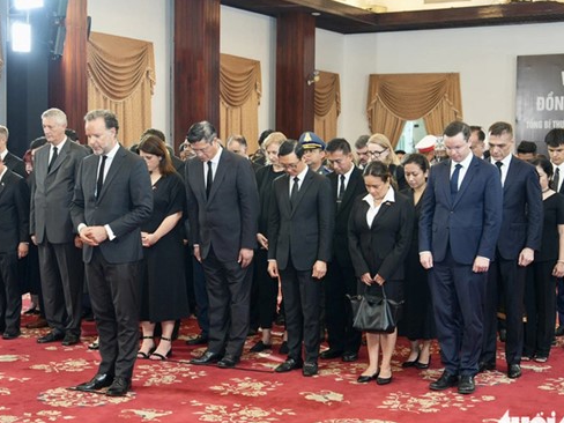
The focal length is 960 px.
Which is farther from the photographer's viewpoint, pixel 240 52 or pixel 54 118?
pixel 240 52

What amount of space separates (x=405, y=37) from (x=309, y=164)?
37.2ft

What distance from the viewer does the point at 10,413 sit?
498 cm

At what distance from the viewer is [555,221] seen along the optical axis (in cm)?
644

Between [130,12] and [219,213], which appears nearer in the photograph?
[219,213]

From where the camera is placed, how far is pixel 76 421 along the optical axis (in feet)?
15.8

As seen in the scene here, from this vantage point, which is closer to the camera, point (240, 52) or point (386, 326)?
point (386, 326)

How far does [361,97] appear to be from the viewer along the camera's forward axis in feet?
57.2

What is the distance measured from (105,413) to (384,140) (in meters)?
2.86

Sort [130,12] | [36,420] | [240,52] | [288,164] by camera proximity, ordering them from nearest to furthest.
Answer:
1. [36,420]
2. [288,164]
3. [130,12]
4. [240,52]

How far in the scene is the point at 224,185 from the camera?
19.8 feet

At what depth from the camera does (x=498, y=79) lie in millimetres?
16343

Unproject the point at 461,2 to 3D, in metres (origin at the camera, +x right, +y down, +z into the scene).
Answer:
(2.94, -3.41, 15.82)

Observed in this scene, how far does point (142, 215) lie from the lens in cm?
523

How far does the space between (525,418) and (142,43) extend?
28.7ft

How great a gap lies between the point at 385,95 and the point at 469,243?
11.9 meters

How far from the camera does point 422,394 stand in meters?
5.47

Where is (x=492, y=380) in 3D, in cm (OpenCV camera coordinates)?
(128, 103, 585)

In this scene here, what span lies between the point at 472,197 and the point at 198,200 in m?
1.75

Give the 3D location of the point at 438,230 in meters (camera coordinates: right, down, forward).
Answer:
(0.90, 0.11, 5.52)

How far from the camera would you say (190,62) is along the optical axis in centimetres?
1274

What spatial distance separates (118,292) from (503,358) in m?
2.78

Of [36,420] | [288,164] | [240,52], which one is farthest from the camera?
[240,52]
